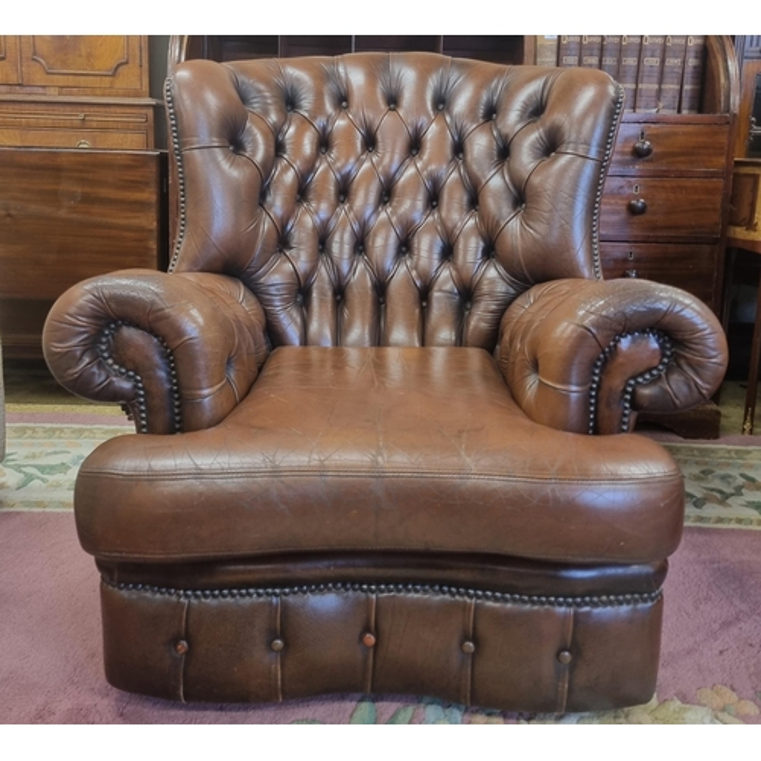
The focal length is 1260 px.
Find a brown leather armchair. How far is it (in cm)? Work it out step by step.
Pixel: (387, 396)
Edges: (378, 688), (391, 58)
Size in pixels = √((391 - 378)² + (688 - 58)²) = 630 px
Real size ≈ 83.5 cm
Depth = focal length × real size / size in pixels = 1260 × 83.5 / 630 = 167.0 cm
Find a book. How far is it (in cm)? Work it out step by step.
Pixel: (673, 73)
Edges: (668, 113), (676, 35)
Size in pixels = √((676 - 668)² + (113 - 35)²) = 78 px
Real size ≈ 18.3 cm
Depth = focal length × real size / size in pixels = 1260 × 18.3 / 78 = 295.6 cm
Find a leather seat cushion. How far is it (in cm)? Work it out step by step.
Pixel: (381, 471)
Edges: (84, 471), (678, 471)
Size in pixels = 678 - 84 = 594 px
Real size ≈ 74.3 cm
Depth = focal length × real size / size in pixels = 1260 × 74.3 / 594 = 157.6 cm
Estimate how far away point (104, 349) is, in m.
1.670
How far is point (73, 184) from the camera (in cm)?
299.1
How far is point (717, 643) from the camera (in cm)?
187.9
